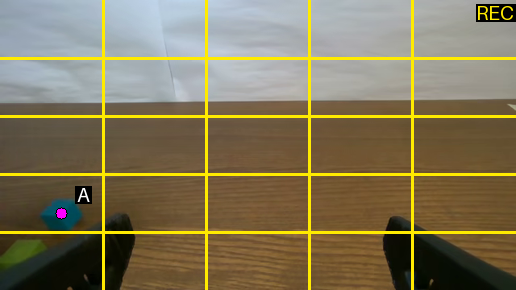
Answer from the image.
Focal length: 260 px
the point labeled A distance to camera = 12 inches
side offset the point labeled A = left: 9 inches
